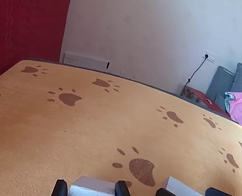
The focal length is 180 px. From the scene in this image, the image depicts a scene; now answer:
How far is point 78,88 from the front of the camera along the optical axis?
0.340 metres

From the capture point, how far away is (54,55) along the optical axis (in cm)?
114.4

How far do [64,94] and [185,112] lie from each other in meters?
0.280

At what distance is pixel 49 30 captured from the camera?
0.798 m

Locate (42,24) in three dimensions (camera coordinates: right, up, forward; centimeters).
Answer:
(-29.5, 31.5, 63.3)

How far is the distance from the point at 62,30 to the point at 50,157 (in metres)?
1.245

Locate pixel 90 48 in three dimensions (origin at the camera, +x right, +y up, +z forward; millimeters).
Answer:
(-248, 445, 1511)

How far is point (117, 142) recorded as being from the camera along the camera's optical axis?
0.236 metres

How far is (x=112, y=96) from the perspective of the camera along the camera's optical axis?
0.353 meters

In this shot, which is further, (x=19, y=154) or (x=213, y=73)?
(x=213, y=73)

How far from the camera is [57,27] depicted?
1.000 meters

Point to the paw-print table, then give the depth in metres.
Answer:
(32, 131), 0.201 metres

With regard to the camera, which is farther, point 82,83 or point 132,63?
point 132,63

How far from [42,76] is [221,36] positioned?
5.935 ft

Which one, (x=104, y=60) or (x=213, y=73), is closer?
(x=104, y=60)

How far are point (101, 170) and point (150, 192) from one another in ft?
0.204

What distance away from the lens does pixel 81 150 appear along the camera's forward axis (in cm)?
20.1

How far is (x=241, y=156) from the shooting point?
350mm
